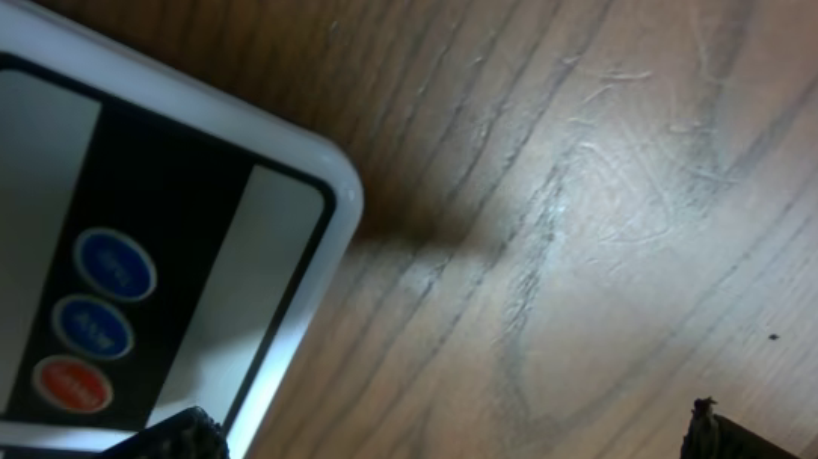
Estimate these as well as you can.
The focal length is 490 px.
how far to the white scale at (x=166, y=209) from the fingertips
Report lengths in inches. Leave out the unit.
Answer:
2.7
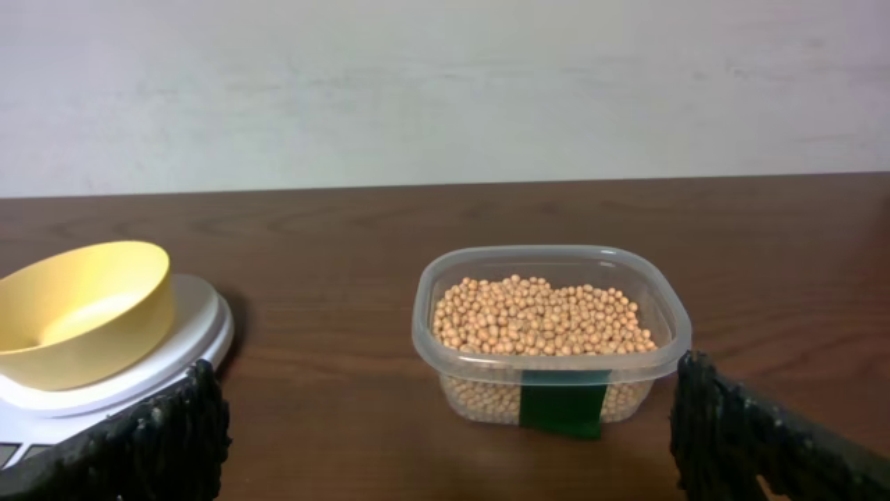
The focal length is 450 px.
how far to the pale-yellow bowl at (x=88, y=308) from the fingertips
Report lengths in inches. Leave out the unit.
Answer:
14.0
